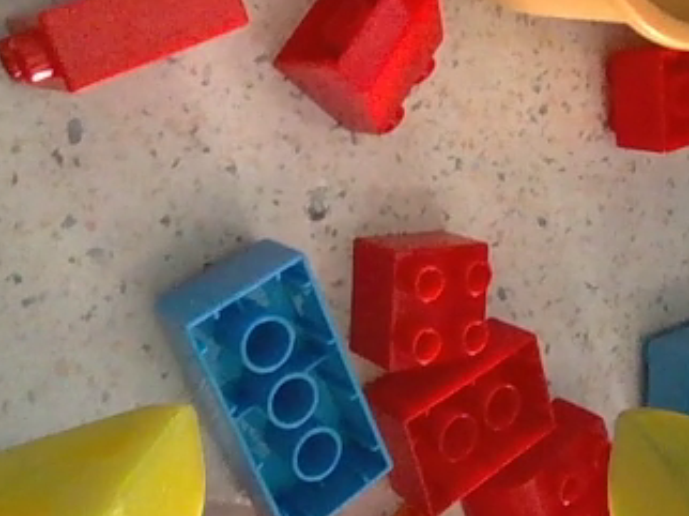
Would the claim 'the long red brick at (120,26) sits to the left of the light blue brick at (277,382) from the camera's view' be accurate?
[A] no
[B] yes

B

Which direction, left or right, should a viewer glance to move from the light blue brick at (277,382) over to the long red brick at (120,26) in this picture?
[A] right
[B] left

B

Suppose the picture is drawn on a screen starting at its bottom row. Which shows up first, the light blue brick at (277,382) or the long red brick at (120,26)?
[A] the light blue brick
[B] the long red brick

A

